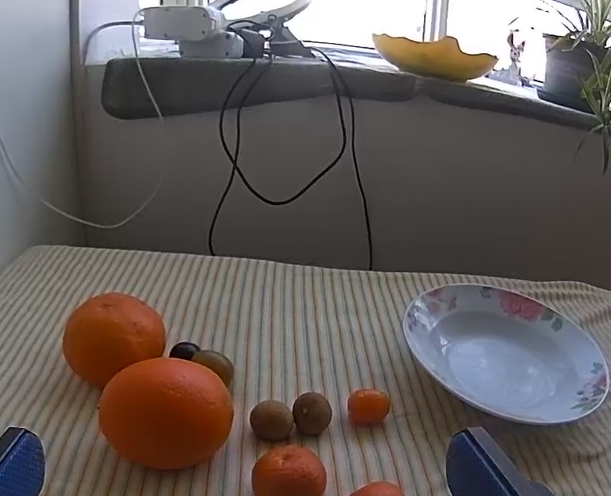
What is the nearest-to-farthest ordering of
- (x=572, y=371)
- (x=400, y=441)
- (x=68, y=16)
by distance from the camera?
(x=400, y=441), (x=572, y=371), (x=68, y=16)

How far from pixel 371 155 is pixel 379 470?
460mm

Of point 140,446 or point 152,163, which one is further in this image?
point 152,163

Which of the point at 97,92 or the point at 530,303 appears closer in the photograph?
the point at 530,303

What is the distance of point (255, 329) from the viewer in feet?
1.264

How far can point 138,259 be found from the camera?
476mm

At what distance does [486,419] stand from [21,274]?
0.443 m

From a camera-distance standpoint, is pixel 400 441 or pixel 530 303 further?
pixel 530 303

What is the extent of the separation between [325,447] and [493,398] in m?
0.138

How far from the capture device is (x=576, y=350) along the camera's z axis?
14.14 inches

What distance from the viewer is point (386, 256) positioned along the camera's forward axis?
27.79 inches

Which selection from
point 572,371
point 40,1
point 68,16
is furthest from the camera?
point 68,16

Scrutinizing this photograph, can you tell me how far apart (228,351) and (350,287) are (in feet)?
0.498

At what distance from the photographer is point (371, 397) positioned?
0.986ft

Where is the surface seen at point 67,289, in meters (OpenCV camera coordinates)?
(-0.222, 0.037, 0.411)

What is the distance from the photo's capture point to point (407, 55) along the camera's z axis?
2.031 feet

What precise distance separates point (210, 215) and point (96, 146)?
19.2cm

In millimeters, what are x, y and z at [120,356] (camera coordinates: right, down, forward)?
(-118, 69, 286)

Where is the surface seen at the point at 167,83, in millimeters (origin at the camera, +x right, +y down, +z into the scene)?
(-177, -221, 591)

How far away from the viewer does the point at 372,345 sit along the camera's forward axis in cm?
38.5

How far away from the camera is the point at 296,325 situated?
1.315 ft

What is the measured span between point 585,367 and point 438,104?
0.401 m

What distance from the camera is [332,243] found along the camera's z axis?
2.276 ft
